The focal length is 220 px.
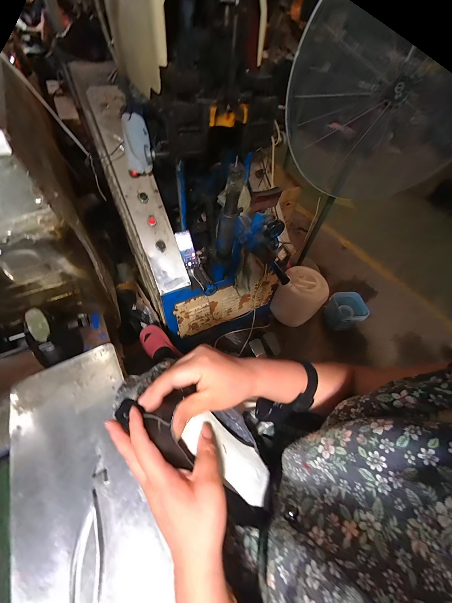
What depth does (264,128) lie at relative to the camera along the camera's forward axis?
72.2 cm

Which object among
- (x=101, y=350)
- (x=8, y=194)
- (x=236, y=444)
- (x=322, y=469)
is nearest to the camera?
(x=322, y=469)

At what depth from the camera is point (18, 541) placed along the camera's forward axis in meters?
0.354

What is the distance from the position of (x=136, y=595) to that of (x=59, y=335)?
0.505m

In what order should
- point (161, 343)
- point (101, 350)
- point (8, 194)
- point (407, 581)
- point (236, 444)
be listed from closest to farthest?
1. point (407, 581)
2. point (236, 444)
3. point (8, 194)
4. point (101, 350)
5. point (161, 343)

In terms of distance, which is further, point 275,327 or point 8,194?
point 275,327

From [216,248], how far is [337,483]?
838 millimetres

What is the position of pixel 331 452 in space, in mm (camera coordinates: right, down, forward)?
(119, 171, 250)

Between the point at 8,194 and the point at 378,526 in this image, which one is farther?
the point at 8,194

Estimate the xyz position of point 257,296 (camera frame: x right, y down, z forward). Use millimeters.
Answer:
(171, -29, 1210)

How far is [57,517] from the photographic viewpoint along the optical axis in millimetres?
375

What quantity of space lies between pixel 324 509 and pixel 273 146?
0.957 m

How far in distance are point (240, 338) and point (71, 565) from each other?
1151mm

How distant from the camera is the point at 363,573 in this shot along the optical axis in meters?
0.168

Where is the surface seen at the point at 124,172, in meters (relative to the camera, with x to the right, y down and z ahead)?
(-0.356, -0.450, 0.773)

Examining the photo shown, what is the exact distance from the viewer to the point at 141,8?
533 mm

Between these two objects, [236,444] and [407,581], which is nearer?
[407,581]

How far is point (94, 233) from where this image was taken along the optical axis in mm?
1511

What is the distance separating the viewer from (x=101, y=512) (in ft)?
1.266

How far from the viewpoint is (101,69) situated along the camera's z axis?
0.732 meters

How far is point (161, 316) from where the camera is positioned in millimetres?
1039

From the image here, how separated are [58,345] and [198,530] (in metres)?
0.507

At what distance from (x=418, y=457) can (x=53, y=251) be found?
657 mm
